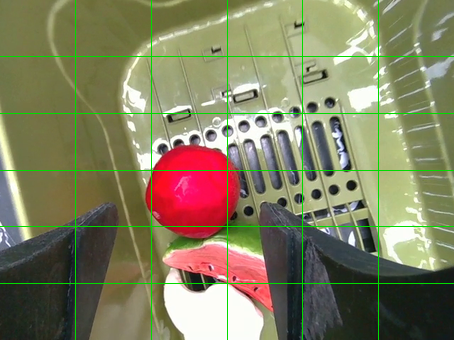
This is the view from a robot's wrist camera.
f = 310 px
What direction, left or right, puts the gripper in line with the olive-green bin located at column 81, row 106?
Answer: left
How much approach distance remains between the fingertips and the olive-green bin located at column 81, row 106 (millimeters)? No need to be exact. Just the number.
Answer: 102
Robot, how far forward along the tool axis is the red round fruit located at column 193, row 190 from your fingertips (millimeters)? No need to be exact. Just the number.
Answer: 49
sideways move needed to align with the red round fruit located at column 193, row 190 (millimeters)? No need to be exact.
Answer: right by 1
